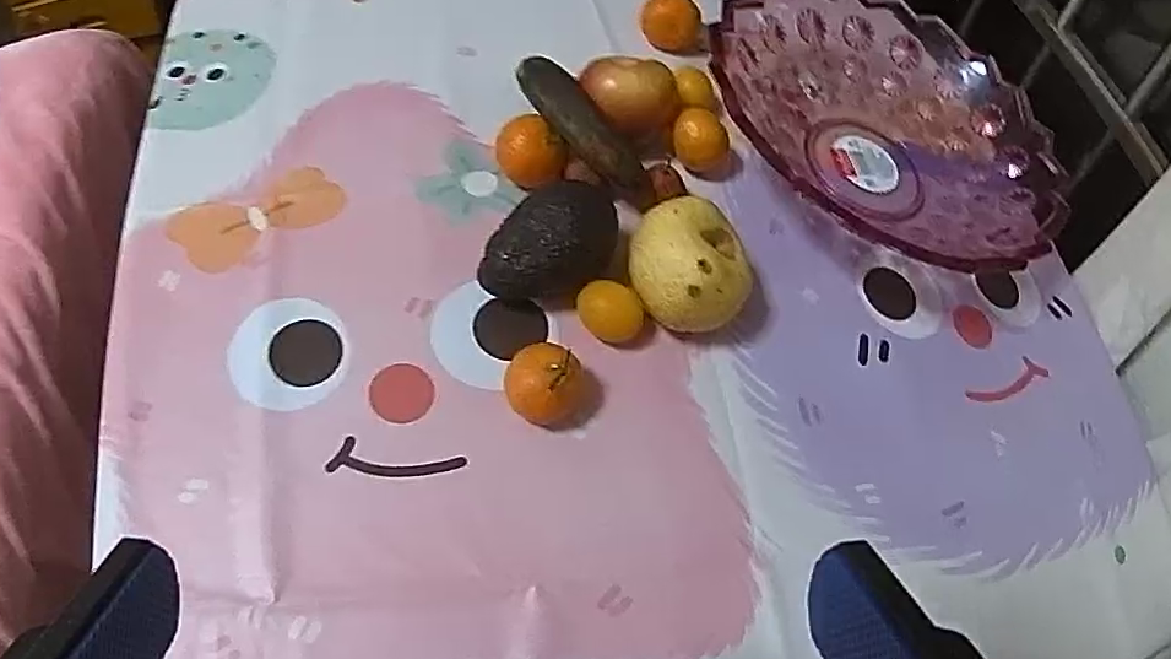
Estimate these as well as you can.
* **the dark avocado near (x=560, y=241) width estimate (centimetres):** 7
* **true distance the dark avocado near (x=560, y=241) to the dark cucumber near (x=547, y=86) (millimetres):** 108
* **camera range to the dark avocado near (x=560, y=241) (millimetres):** 386
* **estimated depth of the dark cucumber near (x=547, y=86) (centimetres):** 43
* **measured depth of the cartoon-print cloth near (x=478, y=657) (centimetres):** 33
